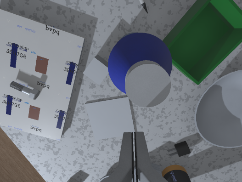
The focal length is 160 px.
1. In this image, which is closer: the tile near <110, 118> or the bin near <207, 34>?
the bin
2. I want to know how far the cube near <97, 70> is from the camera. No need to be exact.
28 centimetres
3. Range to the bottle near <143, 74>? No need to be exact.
10 centimetres
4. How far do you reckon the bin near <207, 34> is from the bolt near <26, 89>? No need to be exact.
34 centimetres
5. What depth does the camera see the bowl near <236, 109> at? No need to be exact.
33 centimetres
